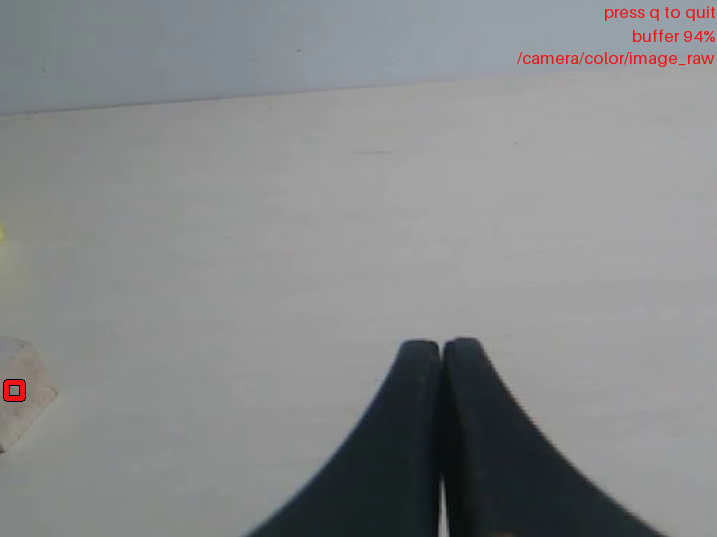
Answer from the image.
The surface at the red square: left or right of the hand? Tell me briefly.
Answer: That's left.
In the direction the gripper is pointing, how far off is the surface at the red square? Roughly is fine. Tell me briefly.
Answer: The surface at the red square is 7 inches ahead.
